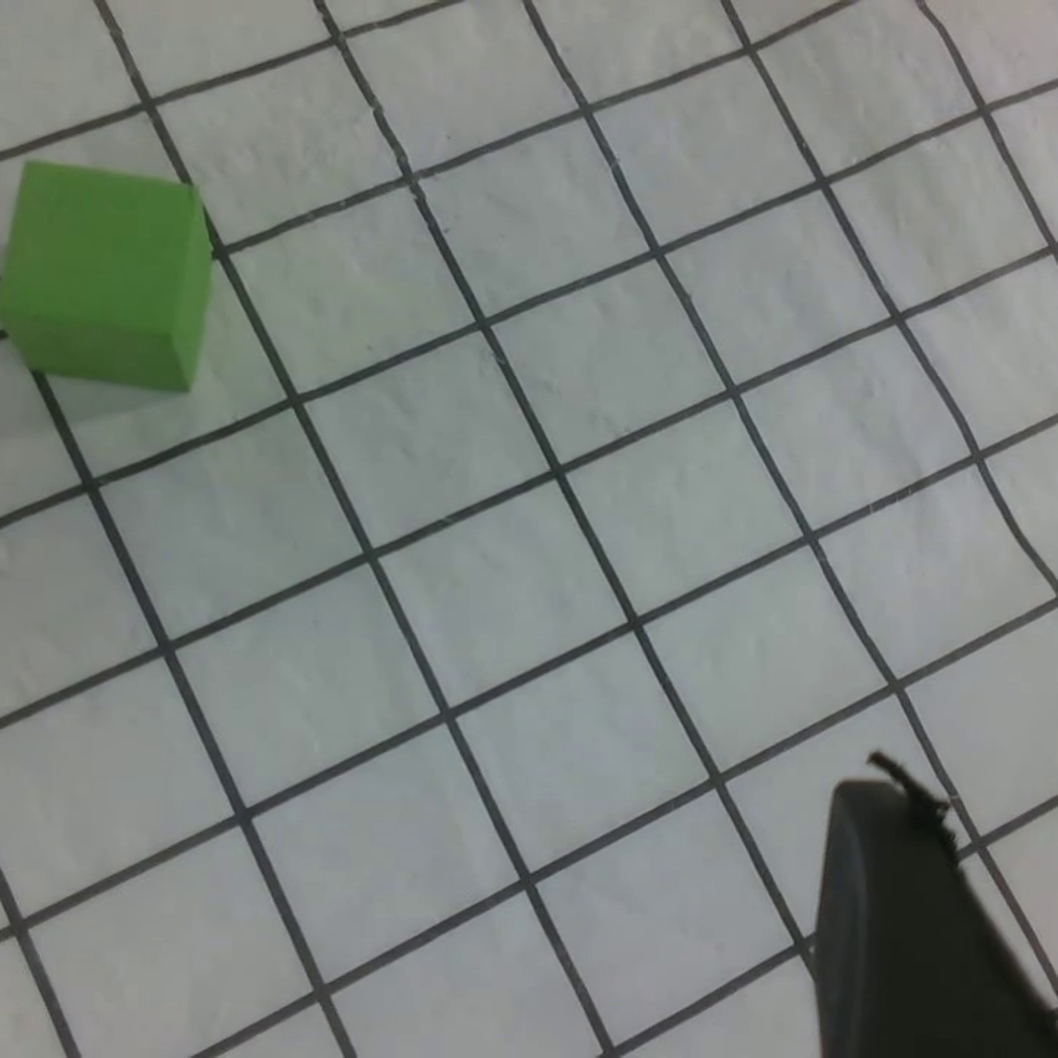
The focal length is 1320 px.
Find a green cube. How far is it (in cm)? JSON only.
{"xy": [112, 252], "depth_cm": 26.7}
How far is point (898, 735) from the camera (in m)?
0.31
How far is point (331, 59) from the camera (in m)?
0.33
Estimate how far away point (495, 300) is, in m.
0.32
